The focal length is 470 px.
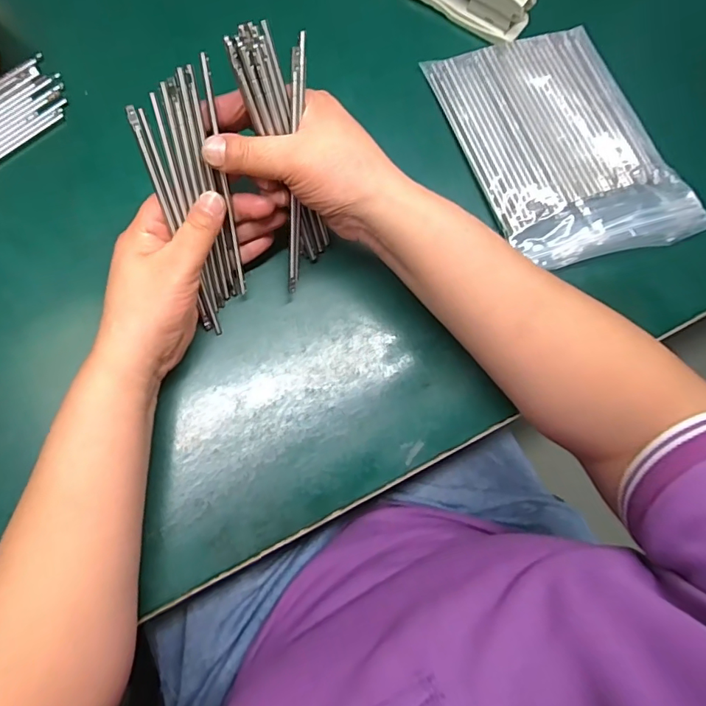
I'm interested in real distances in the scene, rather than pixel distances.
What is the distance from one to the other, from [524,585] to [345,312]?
17.7 cm

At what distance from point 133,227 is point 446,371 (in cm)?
21.7

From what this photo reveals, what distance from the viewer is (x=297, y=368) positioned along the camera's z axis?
12.30 inches

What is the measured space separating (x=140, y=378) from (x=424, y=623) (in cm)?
18.9

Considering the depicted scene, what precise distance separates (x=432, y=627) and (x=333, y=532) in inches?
7.23

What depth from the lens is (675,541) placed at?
0.834 ft

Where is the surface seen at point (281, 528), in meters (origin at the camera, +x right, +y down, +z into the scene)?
(-0.046, 0.101, 0.294)

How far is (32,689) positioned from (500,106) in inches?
17.94

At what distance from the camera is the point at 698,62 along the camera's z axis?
0.474 meters

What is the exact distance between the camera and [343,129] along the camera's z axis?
242 millimetres

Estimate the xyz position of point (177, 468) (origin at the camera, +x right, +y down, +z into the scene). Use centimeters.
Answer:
(-11.1, 6.9, 29.0)

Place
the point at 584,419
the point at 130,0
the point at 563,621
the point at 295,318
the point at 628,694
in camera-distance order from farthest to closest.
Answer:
1. the point at 130,0
2. the point at 295,318
3. the point at 584,419
4. the point at 563,621
5. the point at 628,694

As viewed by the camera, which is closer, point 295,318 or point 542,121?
point 295,318

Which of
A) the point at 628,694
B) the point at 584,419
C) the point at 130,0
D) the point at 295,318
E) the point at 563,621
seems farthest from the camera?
the point at 130,0

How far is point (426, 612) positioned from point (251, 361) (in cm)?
16.6

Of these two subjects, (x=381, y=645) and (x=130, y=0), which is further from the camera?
(x=130, y=0)

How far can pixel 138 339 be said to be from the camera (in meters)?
0.240

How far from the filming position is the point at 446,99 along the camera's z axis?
36.4 centimetres

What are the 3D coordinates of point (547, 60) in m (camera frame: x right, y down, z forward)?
(0.156, -0.242, 0.382)

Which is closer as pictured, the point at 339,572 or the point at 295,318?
the point at 295,318

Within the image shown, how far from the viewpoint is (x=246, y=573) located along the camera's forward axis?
15.96 inches

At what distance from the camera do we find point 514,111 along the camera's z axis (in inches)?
14.51

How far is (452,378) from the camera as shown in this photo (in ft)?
1.068
